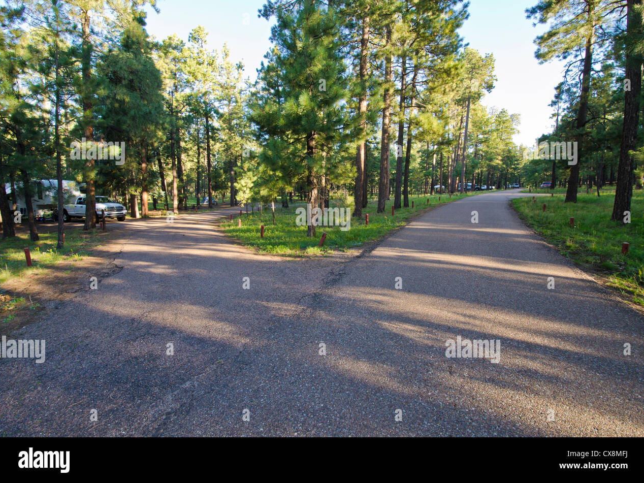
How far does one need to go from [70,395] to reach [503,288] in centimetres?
760

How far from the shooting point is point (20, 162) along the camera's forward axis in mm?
10824

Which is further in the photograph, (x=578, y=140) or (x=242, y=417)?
(x=578, y=140)

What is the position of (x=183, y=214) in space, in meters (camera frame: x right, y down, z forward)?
(-15.34, -3.04, 31.56)

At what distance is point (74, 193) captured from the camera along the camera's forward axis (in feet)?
81.4

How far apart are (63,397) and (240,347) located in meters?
2.06

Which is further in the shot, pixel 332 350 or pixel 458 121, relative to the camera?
pixel 458 121

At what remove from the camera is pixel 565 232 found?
1117 centimetres

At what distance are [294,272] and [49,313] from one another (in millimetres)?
5367

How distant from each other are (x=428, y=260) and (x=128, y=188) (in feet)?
85.3

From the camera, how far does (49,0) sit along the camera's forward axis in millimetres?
10750

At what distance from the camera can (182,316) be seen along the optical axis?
553cm

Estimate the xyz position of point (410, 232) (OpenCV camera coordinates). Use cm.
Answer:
(409, -40, 1316)

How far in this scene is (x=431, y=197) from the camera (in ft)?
117

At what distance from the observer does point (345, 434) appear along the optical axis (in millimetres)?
2644

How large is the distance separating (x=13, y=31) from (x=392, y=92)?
55.2 feet

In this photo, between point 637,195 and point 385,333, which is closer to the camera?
point 385,333

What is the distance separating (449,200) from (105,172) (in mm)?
32875

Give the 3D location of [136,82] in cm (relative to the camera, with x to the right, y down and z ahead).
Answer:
(-1228, -1055, 1884)

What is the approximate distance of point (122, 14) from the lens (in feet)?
47.8

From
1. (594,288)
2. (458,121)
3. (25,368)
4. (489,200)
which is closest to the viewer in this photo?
(25,368)

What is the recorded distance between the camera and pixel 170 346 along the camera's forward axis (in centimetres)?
442

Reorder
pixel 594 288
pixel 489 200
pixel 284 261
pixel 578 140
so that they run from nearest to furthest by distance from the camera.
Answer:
pixel 594 288, pixel 284 261, pixel 578 140, pixel 489 200
